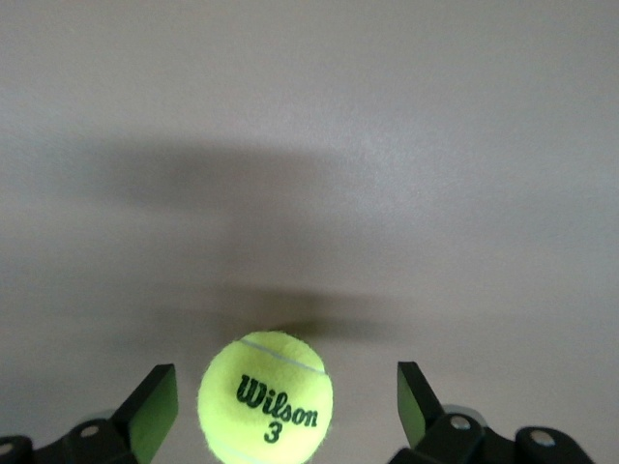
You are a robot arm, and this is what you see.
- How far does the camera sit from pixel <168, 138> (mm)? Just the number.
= 196
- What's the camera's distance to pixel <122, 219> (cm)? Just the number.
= 20.1
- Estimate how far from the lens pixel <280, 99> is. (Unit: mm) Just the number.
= 196
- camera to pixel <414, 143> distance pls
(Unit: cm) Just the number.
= 20.3
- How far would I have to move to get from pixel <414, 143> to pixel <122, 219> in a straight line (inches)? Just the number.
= 6.4
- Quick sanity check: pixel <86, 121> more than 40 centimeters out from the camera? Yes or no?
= No.
